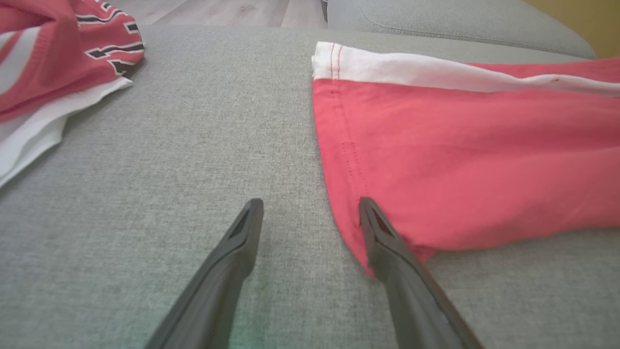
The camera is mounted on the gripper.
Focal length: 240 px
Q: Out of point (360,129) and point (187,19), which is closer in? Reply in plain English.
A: The closer one is point (360,129).
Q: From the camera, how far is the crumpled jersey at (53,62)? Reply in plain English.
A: Around 13.3 centimetres.
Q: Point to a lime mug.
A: This image doesn't seem to have a lime mug in it.
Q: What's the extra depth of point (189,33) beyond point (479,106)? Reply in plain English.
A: It's 11.4 centimetres deeper.
